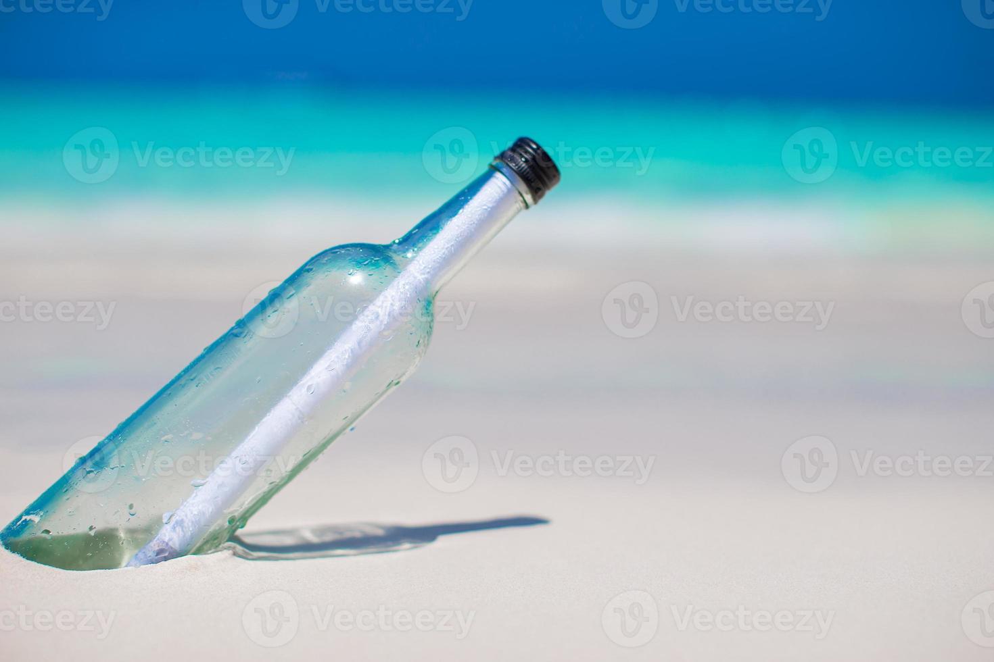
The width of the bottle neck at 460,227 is 0.031m.
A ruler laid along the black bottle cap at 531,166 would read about 0.031m.
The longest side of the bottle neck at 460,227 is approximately 0.077m.
